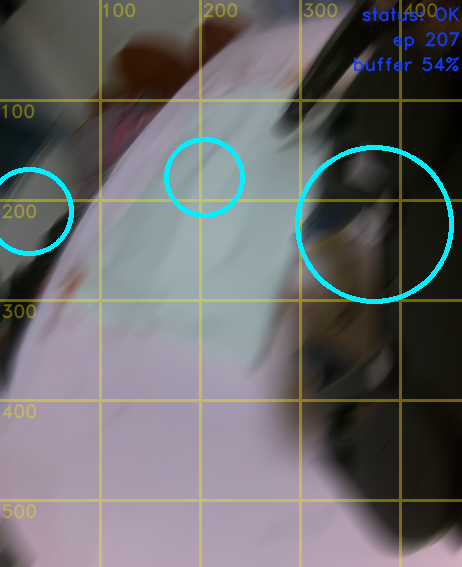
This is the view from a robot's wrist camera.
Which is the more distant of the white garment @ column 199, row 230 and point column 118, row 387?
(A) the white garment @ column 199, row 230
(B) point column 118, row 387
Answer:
A
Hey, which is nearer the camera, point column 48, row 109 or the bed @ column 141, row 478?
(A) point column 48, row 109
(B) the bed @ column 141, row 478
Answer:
B
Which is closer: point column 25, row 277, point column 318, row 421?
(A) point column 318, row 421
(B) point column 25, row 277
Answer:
A
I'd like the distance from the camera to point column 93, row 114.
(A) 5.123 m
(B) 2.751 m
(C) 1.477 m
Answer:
C
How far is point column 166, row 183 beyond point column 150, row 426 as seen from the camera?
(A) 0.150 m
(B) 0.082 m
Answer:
A
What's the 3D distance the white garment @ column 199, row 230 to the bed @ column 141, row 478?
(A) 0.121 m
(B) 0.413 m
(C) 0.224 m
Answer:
C
